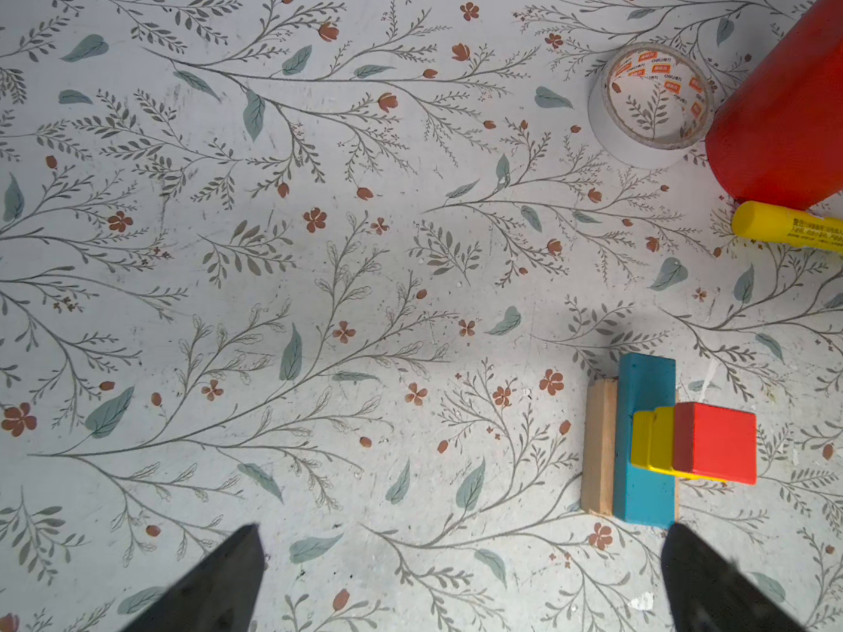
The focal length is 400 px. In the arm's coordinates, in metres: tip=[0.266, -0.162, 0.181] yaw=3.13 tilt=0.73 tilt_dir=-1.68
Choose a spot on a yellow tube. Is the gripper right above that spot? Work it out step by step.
Yellow tube: at (761, 222)
Going straight down, the gripper lands at: (433, 477)
Gap right in the image ≈ 0.237 m
Gap up in the image ≈ 0.164 m
Image right, in the arm's axes = (cos(yaw), sin(yaw)) = (cos(3.13), sin(3.13)) = (-1.000, 0.012)
Image up, in the arm's axes = (-sin(yaw), cos(yaw)) = (-0.012, -1.000)
Move = gap right × image right + gap up × image up = 0.237 × (-1.000, 0.012) + 0.164 × (-0.012, -1.000) = (-0.239, -0.161) m
Goal = tip + move = (0.266, -0.162) + (-0.239, -0.161) = (0.027, -0.323) m
Length of the move = √((-0.239)² + (-0.161)²) = 0.288 m
Lined up (within 0.02 m)? 0.288 ≥ 0.02, so no
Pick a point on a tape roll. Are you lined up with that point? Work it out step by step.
Tape roll: at (650, 100)
Going straight down, the gripper lands at: (433, 477)
Gap right in the image ≈ 0.177 m
Gap up in the image ≈ 0.275 m
Image right, in the arm's axes = (cos(yaw), sin(yaw)) = (cos(3.13), sin(3.13)) = (-1.000, 0.012)
Image up, in the arm's axes = (-sin(yaw), cos(yaw)) = (-0.012, -1.000)
Move = gap right × image right + gap up × image up = 0.177 × (-1.000, 0.012) + 0.275 × (-0.012, -1.000) = (-0.180, -0.273) m
Goal = tip + move = (0.266, -0.162) + (-0.180, -0.273) = (0.086, -0.435) m
Length of the move = √((-0.180)² + (-0.273)²) = 0.327 m
Lined up (within 0.02 m)? 0.327 ≥ 0.02, so no
